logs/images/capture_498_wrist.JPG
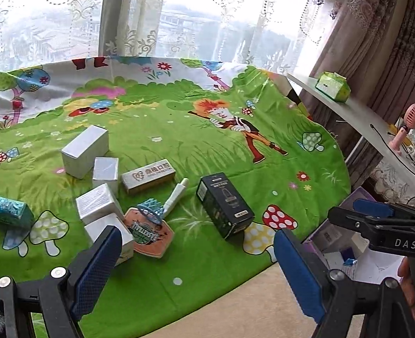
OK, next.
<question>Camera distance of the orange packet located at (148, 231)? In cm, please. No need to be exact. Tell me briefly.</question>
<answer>I'd say 24 centimetres.</answer>
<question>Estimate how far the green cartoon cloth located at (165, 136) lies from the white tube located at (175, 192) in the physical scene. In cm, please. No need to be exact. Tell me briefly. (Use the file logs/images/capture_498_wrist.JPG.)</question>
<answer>15 centimetres</answer>
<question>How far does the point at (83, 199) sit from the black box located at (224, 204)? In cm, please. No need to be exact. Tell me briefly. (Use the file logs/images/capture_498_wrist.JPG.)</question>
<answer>approx 17 centimetres</answer>
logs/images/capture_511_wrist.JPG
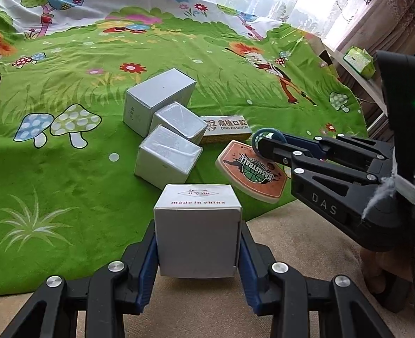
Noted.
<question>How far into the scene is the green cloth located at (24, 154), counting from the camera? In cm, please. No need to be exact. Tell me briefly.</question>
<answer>Approximately 15 centimetres.</answer>
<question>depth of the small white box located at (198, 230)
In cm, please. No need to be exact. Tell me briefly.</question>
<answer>Roughly 10 centimetres.</answer>
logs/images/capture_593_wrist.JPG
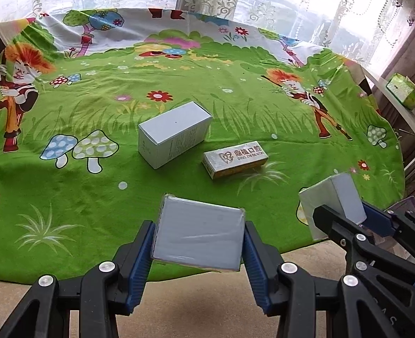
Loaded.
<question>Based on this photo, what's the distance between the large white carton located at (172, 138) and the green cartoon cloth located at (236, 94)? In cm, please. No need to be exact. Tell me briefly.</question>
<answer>Best guess: 21 centimetres.</answer>
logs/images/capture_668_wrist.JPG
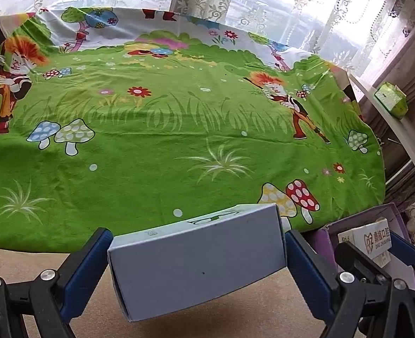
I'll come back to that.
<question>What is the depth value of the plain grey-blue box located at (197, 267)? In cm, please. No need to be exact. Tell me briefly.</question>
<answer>About 9 centimetres.</answer>
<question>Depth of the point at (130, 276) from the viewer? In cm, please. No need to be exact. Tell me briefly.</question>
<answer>Looks like 8 centimetres.</answer>
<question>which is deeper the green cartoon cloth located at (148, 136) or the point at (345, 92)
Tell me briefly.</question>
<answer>The point at (345, 92) lies farther out.</answer>
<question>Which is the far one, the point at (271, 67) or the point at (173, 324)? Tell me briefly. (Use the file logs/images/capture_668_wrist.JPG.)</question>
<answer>The point at (271, 67) is further.</answer>
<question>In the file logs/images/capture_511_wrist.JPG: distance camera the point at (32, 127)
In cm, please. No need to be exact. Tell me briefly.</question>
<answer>I'd estimate 17 centimetres.</answer>
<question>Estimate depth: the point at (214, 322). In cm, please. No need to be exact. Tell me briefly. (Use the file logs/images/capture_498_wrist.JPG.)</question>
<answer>Roughly 16 centimetres.</answer>
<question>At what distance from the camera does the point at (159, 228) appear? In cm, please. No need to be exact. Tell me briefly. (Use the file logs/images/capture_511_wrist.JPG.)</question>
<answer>About 10 centimetres from the camera.</answer>
